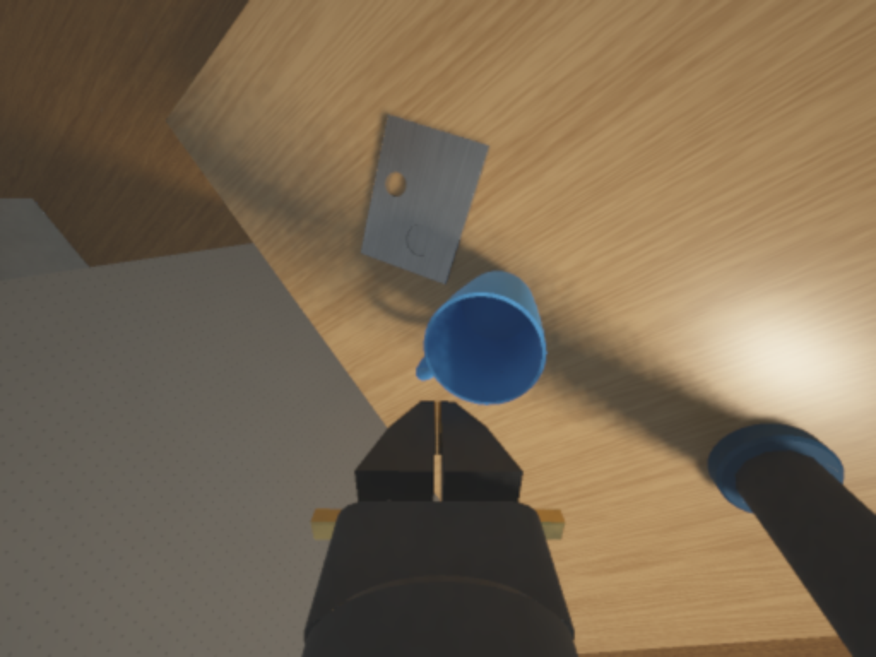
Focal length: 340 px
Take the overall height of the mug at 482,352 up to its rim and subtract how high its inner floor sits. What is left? 4.0 inches
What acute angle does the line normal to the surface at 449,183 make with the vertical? 0 deg
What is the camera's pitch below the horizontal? 65 deg
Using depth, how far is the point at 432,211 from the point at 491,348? 5.3 inches
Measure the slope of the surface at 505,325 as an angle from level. 0 deg
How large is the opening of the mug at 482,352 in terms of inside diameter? 3.0 inches
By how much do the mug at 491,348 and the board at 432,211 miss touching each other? 0.7 inches
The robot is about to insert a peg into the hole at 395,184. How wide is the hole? 0.8 inches
